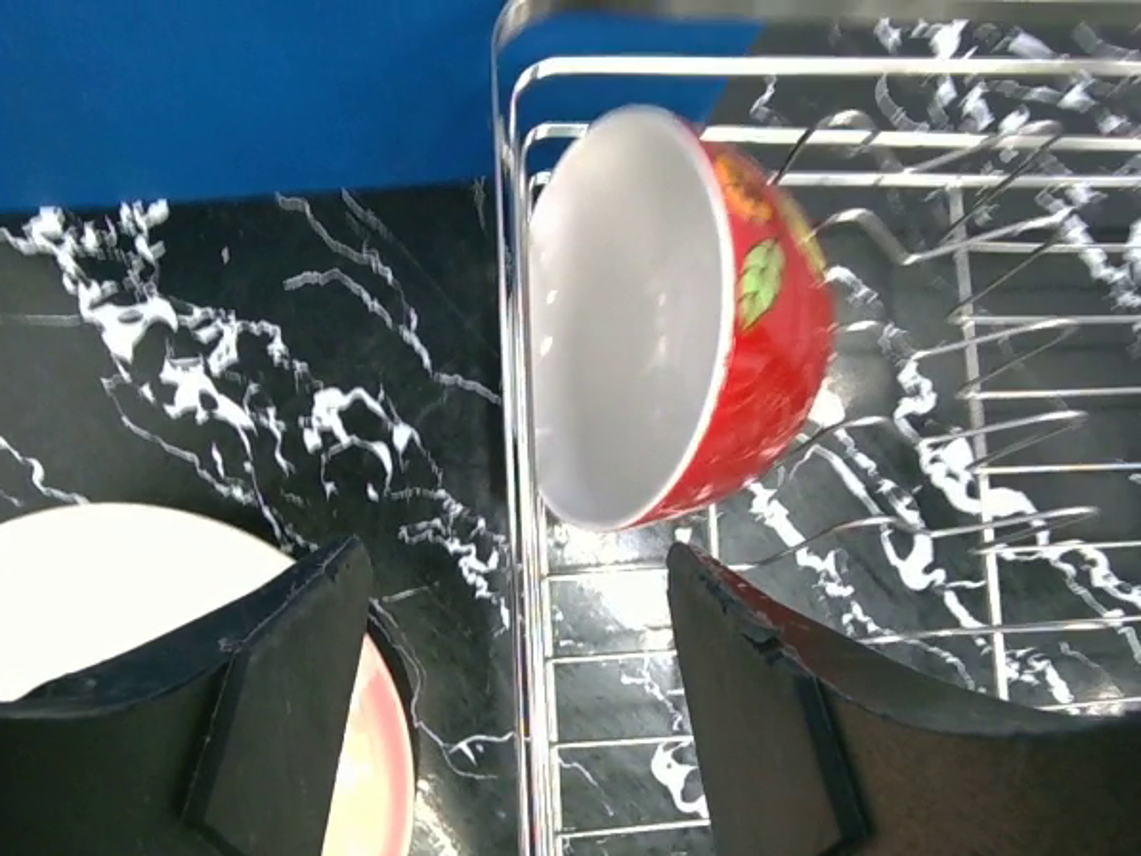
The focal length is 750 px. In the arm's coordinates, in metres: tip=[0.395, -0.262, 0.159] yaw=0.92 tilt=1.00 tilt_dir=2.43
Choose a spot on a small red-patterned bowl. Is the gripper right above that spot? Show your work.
Small red-patterned bowl: pixel (679, 304)
Spot straight below the gripper: (486, 563)
Error right in the picture ≈ 0.037 m
Error up in the picture ≈ 0.059 m
Picture right, in the arm's axes = (cos(yaw), sin(yaw)) = (cos(0.92), sin(0.92)) = (0.606, 0.796)
Picture up, in the arm's axes = (-sin(yaw), cos(yaw)) = (-0.796, 0.606)
Move = error right × picture right + error up × picture up = 0.037 × (0.606, 0.796) + 0.059 × (-0.796, 0.606) = (-0.025, 0.065) m
Goal = tip + move = (0.395, -0.262) + (-0.025, 0.065) = (0.370, -0.197) m
Distance to move = √((-0.025)² + 0.065²) = 0.070 m
Lined up (within 0.02 m)? 0.070 ≥ 0.02, so no
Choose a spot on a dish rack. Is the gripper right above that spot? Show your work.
Dish rack: pixel (947, 514)
Spot straight below the gripper: (486, 563)
Error right in the picture ≈ 0.191 m
Error up in the picture ≈ 0.023 m
Picture right, in the arm's axes = (cos(yaw), sin(yaw)) = (cos(0.92), sin(0.92)) = (0.606, 0.796)
Picture up, in the arm's axes = (-sin(yaw), cos(yaw)) = (-0.796, 0.606)
Move = error right × picture right + error up × picture up = 0.191 × (0.606, 0.796) + 0.023 × (-0.796, 0.606) = (0.097, 0.166) m
Goal = tip + move = (0.395, -0.262) + (0.097, 0.166) = (0.492, -0.096) m
Distance to move = √(0.097² + 0.166²) = 0.192 m
Lined up (within 0.02 m)? 0.192 ≥ 0.02, so no
